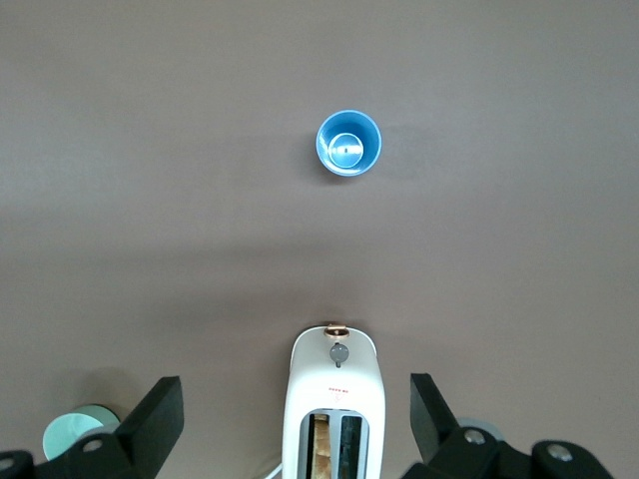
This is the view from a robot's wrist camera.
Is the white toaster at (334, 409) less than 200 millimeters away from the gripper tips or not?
No.

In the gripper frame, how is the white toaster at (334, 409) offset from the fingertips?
Right: 30 millimeters / down: 190 millimeters / forward: 303 millimeters.

